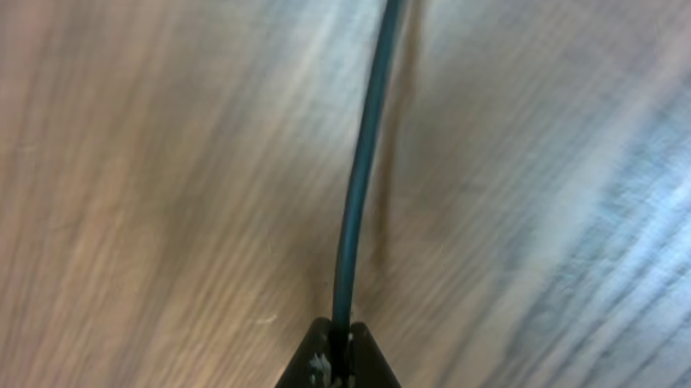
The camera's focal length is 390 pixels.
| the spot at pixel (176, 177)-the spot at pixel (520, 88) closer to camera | spot at pixel (520, 88) |
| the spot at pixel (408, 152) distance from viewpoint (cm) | 11 |
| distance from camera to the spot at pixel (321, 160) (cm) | 11 |
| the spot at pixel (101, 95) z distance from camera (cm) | 12 |
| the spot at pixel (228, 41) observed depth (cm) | 11 |
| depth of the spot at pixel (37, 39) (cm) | 12 |
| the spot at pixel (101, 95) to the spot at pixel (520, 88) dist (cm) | 12 |
